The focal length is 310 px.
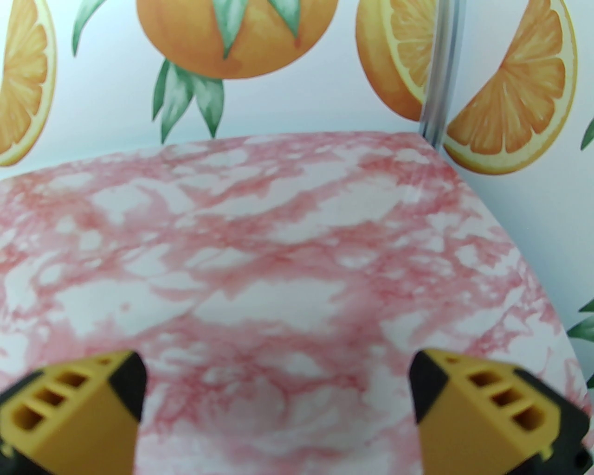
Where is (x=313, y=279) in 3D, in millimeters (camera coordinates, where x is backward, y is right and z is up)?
(-238, 27, -43)

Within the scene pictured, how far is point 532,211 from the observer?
265 millimetres

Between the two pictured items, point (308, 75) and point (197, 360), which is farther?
point (308, 75)

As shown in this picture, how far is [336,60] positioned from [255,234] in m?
0.28

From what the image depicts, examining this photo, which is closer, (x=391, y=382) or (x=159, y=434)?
(x=159, y=434)

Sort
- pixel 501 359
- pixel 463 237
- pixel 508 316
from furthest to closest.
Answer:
1. pixel 463 237
2. pixel 508 316
3. pixel 501 359

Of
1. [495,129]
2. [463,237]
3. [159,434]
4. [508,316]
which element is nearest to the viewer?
[159,434]

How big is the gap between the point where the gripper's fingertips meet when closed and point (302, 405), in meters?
0.10

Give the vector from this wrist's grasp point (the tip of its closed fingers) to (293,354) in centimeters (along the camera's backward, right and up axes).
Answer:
(-10.2, 0.7, -3.7)

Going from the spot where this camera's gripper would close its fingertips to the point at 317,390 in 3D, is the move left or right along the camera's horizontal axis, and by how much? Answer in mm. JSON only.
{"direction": "right", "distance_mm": 21}

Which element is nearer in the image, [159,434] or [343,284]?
[159,434]

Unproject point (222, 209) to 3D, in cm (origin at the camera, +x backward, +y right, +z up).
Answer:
(-30.1, -5.5, 1.4)

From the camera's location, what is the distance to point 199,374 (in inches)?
7.03

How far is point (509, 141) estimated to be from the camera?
293 millimetres

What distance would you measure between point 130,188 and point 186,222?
105 millimetres

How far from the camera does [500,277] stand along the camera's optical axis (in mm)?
231

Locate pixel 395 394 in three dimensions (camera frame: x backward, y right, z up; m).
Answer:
(-0.166, 0.075, -0.109)

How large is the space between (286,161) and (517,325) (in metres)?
0.31

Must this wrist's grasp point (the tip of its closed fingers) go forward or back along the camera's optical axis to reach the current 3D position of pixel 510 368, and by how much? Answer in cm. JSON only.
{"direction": "back", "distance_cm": 3.0}

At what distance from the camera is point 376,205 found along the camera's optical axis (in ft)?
1.01

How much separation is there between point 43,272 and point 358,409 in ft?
0.98

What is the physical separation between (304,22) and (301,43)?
0.03m

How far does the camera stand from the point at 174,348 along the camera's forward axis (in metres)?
0.19

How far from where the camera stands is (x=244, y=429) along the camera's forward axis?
0.499 ft

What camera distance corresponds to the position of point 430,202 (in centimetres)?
31.3

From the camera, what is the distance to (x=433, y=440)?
6.7cm

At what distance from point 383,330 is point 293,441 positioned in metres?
0.10
